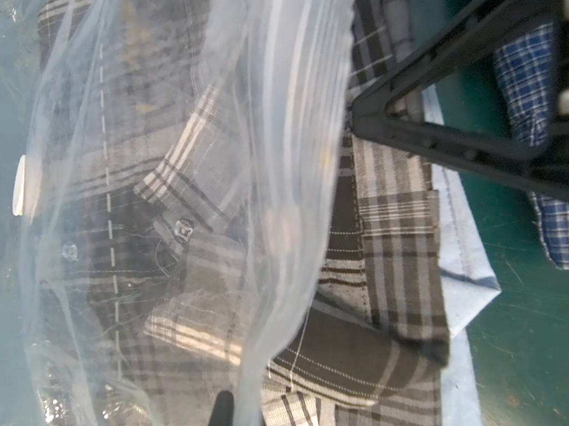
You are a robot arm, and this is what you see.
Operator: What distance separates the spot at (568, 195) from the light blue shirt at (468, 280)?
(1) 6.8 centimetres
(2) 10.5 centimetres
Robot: (2)
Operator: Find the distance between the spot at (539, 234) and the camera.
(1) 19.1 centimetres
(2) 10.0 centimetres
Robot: (1)
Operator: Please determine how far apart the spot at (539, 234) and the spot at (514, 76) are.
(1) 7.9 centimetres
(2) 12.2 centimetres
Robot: (1)
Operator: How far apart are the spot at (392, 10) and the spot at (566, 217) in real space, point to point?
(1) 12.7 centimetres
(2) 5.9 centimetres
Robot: (1)
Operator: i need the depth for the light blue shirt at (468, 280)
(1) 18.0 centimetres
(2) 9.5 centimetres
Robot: (1)
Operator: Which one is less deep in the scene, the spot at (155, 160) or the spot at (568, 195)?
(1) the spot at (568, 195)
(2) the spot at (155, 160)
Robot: (1)
